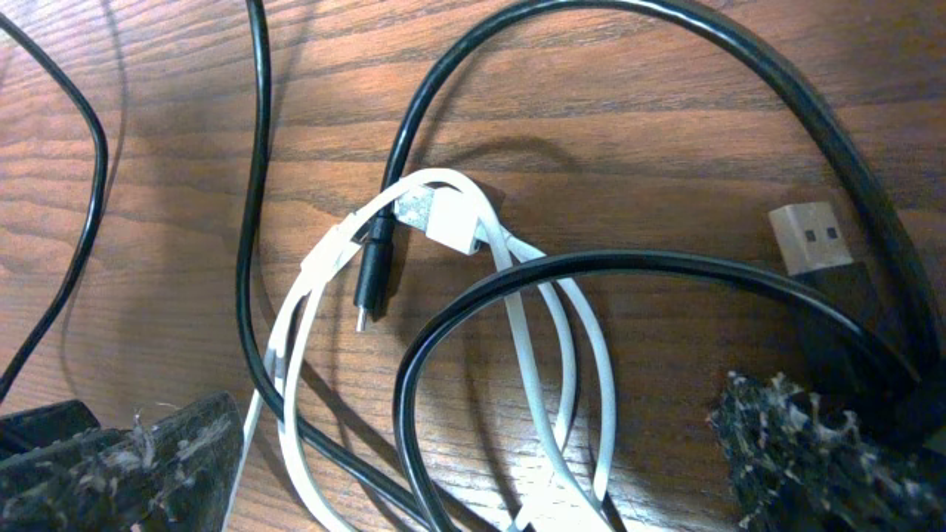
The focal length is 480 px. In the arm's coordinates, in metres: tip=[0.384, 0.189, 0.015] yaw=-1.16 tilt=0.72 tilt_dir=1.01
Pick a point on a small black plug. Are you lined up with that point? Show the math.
Small black plug: pixel (373, 281)
Going straight down, the gripper lands at: (513, 420)
Gap right in the picture ≈ -0.037 m
Gap up in the picture ≈ 0.035 m
Picture right, in the arm's axes = (cos(yaw), sin(yaw)) = (cos(-1.16), sin(-1.16)) = (0.399, -0.917)
Picture up, in the arm's axes = (-sin(yaw), cos(yaw)) = (0.917, 0.399)
Move = gap right · picture right + gap up · picture up = -0.037 · (0.399, -0.917) + 0.035 · (0.917, 0.399) = (0.017, 0.048) m
Goal = tip + move = (0.384, 0.189) + (0.017, 0.048) = (0.401, 0.237) m
Length of the move = √(0.017² + 0.048²) = 0.051 m
Lined up (within 0.02 m)? 0.051 ≥ 0.02, so no
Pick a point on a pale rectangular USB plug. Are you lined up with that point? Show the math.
Pale rectangular USB plug: pixel (812, 238)
Going straight down, the gripper lands at: (513, 420)
Gap right in the picture ≈ 0.063 m
Gap up in the picture ≈ 0.039 m
Picture right, in the arm's axes = (cos(yaw), sin(yaw)) = (cos(-1.16), sin(-1.16)) = (0.399, -0.917)
Picture up, in the arm's axes = (-sin(yaw), cos(yaw)) = (0.917, 0.399)
Move = gap right · picture right + gap up · picture up = 0.063 · (0.399, -0.917) + 0.039 · (0.917, 0.399) = (0.061, -0.042) m
Goal = tip + move = (0.384, 0.189) + (0.061, -0.042) = (0.445, 0.147) m
Length of the move = √(0.061² + (-0.042)²) = 0.074 m
Lined up (within 0.02 m)? 0.074 ≥ 0.02, so no
